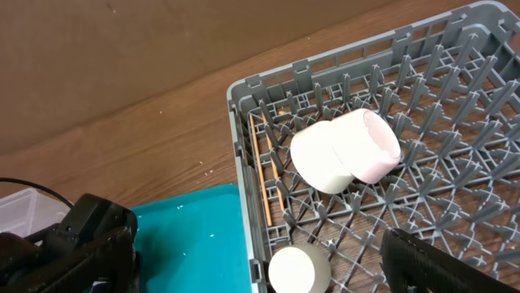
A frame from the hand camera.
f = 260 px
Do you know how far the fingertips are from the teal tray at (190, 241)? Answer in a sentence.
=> The straight-line distance between the gripper tips and the teal tray is 450mm.
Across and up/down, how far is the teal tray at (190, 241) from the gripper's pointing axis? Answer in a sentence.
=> In the gripper's frame, pointing the fingers straight at the teal tray at (190, 241) calls for a shift of 130mm left and 302mm down.
